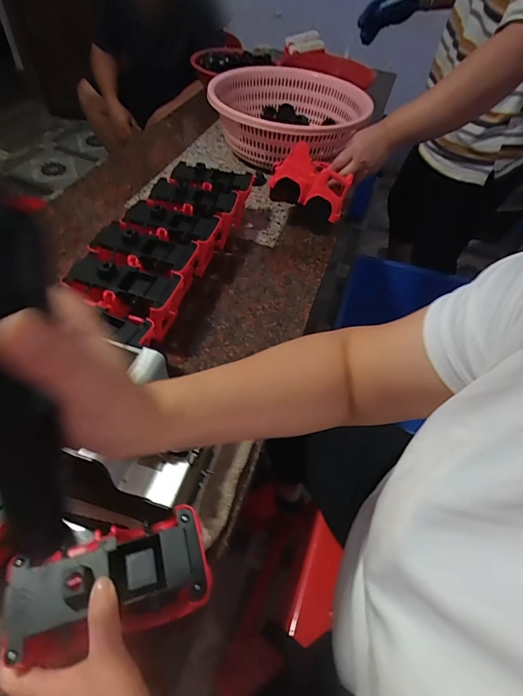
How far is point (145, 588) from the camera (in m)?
0.300
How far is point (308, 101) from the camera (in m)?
0.857
